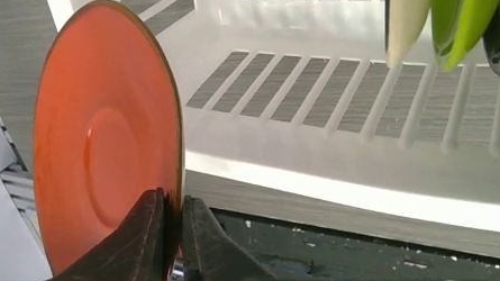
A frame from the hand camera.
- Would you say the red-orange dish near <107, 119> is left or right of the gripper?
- The red-orange dish near <107, 119>? left.
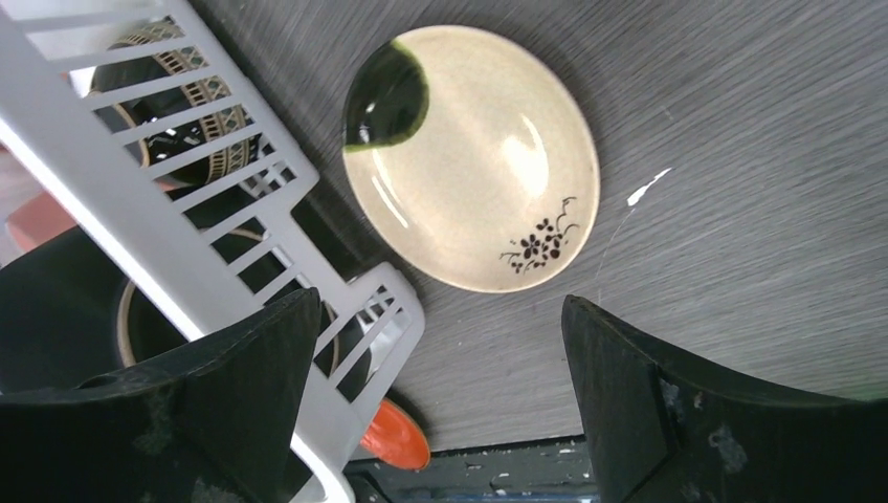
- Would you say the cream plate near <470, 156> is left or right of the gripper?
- The cream plate near <470, 156>? right.
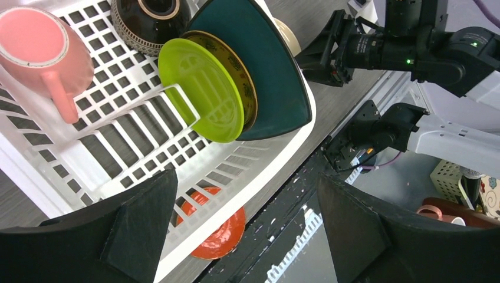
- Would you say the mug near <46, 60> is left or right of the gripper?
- The mug near <46, 60>? left.
